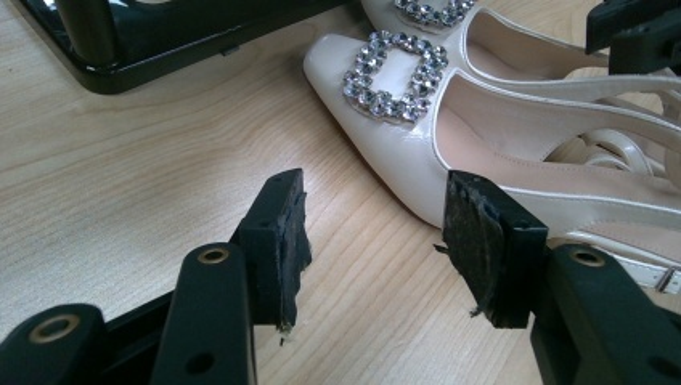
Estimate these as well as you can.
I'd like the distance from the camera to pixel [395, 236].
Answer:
18.0cm
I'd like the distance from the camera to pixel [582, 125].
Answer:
17.9cm
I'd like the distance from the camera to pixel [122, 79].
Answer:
15.2cm
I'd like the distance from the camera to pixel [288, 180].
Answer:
9.4cm
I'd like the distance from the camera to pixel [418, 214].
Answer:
18.0cm
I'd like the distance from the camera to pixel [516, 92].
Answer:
18.5cm
